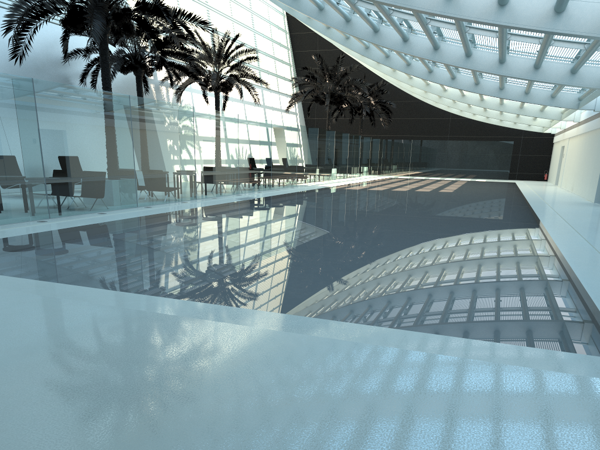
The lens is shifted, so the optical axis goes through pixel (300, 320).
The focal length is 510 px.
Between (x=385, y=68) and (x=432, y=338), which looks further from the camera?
(x=385, y=68)

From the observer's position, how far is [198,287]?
5.65m

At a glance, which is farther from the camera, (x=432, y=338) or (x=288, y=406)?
(x=432, y=338)

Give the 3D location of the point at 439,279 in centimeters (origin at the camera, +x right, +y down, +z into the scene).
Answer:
(174, -51, 635)

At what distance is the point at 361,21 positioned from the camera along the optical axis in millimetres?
15537

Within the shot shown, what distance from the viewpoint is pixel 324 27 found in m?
21.6

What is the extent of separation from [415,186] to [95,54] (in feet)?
53.6

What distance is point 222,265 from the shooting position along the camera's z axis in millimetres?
6829

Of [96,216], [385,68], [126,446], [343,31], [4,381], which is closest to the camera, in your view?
[126,446]

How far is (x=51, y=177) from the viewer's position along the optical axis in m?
10.4

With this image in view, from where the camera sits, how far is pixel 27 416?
9.05 ft

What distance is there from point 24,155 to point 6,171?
538mm

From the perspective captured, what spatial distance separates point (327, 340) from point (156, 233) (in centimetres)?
626

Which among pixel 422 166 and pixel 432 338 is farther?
pixel 422 166

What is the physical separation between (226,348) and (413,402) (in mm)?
1466

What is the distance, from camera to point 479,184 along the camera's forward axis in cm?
3095

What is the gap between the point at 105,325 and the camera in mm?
4227

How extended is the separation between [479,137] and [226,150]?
2704 cm

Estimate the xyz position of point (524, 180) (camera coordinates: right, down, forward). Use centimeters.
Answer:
(1640, -1021, 3729)

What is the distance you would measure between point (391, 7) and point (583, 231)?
709cm

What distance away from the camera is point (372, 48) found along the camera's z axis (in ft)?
69.6

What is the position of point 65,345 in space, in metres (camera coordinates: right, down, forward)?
(-1.72, 0.19, 3.76)

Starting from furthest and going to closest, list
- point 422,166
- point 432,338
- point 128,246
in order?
point 422,166, point 128,246, point 432,338
